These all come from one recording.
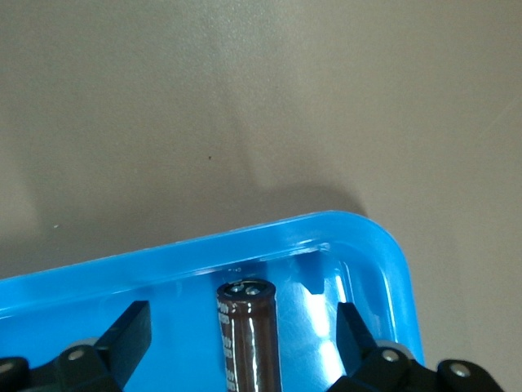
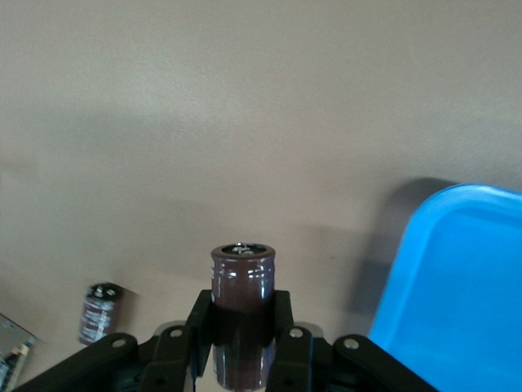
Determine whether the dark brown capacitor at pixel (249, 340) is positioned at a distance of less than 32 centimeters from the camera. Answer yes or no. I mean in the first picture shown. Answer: Yes.
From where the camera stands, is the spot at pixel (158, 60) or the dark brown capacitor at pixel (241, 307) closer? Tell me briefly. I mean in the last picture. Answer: Going with the dark brown capacitor at pixel (241, 307).
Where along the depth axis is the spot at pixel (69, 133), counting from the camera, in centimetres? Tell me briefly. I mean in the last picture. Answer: 26.4 centimeters, roughly.
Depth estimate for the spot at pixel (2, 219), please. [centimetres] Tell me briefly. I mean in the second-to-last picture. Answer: Around 16.7 centimeters.
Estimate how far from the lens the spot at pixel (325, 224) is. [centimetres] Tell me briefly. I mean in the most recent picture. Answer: The camera is 24.0 centimeters from the spot at pixel (325, 224).
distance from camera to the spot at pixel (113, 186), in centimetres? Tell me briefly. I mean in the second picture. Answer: It's about 26.5 centimeters away.
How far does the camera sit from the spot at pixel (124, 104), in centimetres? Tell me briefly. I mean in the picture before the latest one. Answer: Somewhere near 16.3 centimeters.
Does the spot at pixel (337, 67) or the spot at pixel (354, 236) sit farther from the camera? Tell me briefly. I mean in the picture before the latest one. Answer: The spot at pixel (337, 67) is the farther one.
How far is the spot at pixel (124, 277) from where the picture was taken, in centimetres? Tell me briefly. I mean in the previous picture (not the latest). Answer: Looks like 13.9 centimeters.
